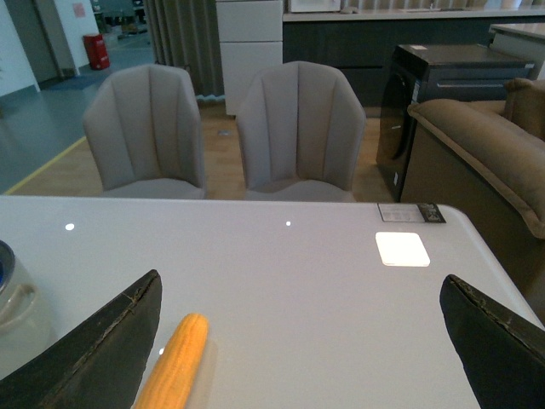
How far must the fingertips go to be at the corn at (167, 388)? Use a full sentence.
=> The gap between the jaw tips and the corn at (167, 388) is about 33.9 cm.
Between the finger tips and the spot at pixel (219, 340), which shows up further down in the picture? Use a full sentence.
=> The spot at pixel (219, 340) is further down in the picture.
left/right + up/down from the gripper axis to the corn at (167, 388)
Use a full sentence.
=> In the gripper's own frame, pointing the fingers straight at the corn at (167, 388) calls for a shift of 12.3 cm to the left and 28.2 cm down.
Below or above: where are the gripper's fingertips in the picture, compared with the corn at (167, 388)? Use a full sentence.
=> The gripper's fingertips appear above the corn at (167, 388) in the picture.
